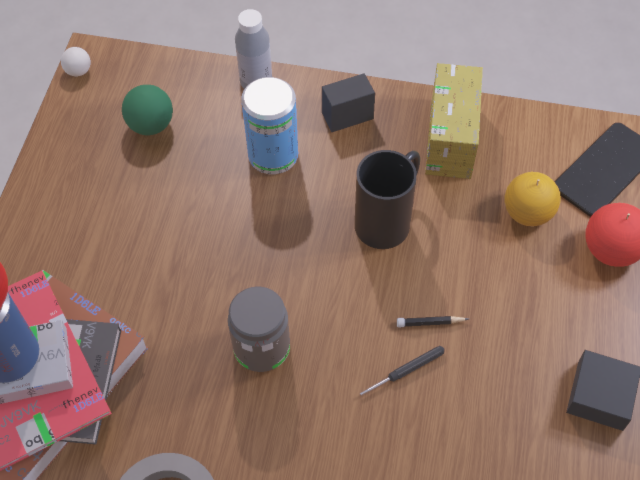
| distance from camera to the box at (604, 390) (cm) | 107 |
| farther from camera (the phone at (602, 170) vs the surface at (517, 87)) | surface at (517, 87) |
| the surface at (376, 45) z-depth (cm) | 244 |
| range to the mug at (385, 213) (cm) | 113 |
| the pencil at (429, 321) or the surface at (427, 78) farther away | surface at (427, 78) |
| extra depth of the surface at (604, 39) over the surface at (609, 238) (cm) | 130 |
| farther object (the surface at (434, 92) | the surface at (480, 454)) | surface at (434, 92) |
